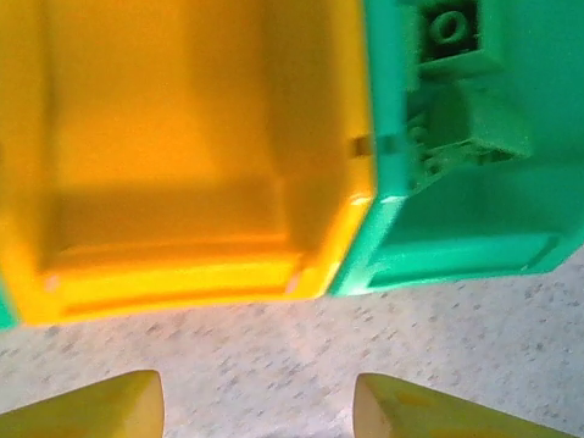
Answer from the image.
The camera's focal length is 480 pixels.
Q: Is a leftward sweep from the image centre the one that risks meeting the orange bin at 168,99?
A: yes
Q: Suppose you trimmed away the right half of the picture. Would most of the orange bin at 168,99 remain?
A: yes
